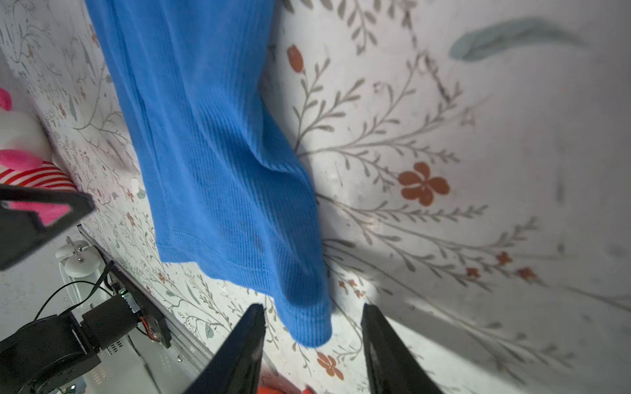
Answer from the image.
I need to know: is the spot at (271, 318) nearer the camera than the spot at (474, 277) is? (yes/no)
no
Estimate how far from the lens the spot at (389, 195) is. Use m. A rough figure will do.
0.08
Which has more distance from the camera: the spot at (553, 163) or the spot at (299, 48)?
spot at (299, 48)
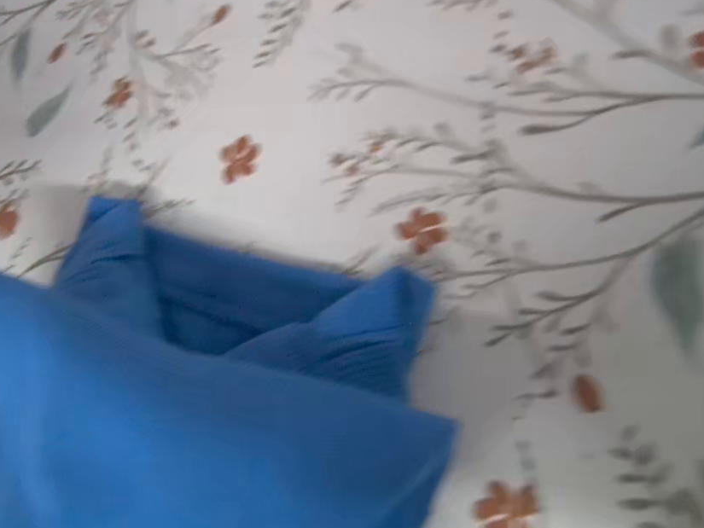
I need to know: is the spot at (169, 472) nearer the camera than the spot at (279, 124) is? (yes/no)
yes
Estimate how far from the lens the spot at (155, 483) is. Use m. A rough figure will do.
0.13
Which has more distance from the camera: the spot at (288, 224) or the spot at (682, 425)?
spot at (288, 224)
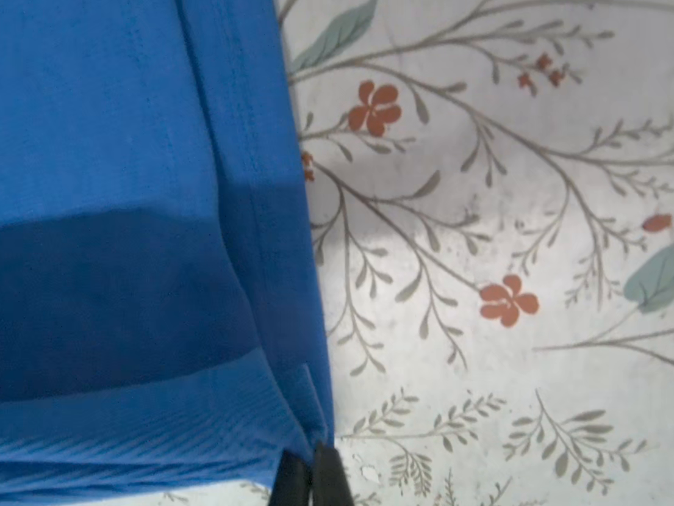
I need to know: is the spot at (668, 360) nearer the camera than the spot at (568, 56) is? (yes/no)
no
Estimate how far from the lens the spot at (70, 144) is. Use m. A rough figure will do.
0.12
